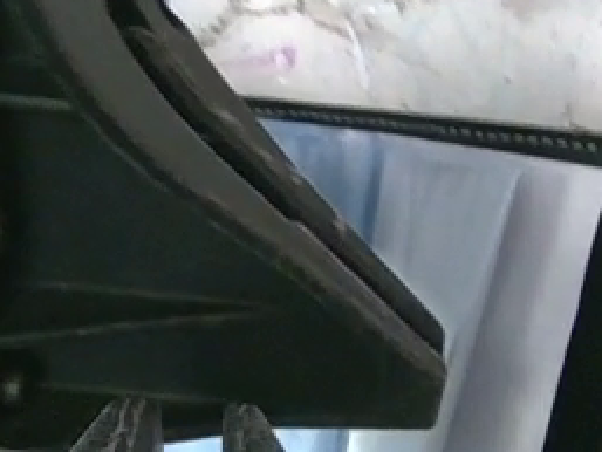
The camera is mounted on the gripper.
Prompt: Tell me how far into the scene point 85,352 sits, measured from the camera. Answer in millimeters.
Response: It's roughly 162 millimeters from the lens.

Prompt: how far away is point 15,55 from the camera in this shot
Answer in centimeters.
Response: 13 centimeters.

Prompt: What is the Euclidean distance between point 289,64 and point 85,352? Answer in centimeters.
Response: Approximately 11 centimeters.

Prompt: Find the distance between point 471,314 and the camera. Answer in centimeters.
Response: 21 centimeters, roughly.

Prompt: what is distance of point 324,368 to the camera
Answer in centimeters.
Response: Approximately 17 centimeters.

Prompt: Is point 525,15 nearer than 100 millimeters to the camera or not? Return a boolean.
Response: false

